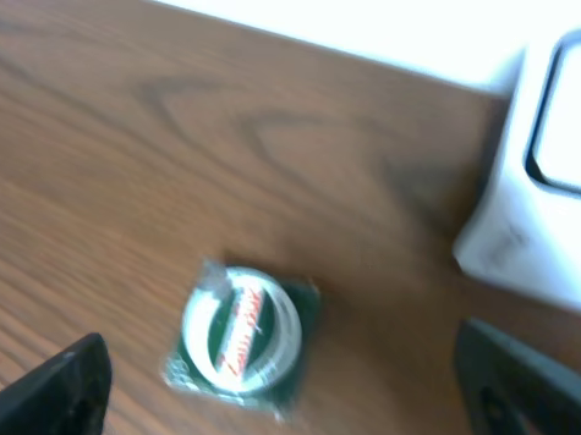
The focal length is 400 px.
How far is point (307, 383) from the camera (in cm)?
20.5
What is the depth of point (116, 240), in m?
0.25
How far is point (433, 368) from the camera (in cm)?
20.6
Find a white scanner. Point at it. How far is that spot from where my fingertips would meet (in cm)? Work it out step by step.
Where the fingertips would meet: pixel (270, 363), depth ≈ 9.5 cm
White scanner: pixel (562, 240), depth ≈ 17.2 cm
Forward = object depth - fingertip depth = 17.2 - 9.5 = 7.7 cm
Right of the fingertips ≈ 12.7 cm
Down from the fingertips ≈ -2.5 cm
Distance = √(forward² + right² + down²) = √(7.7² + 12.7² + (-2.5)²) = 15.1 cm
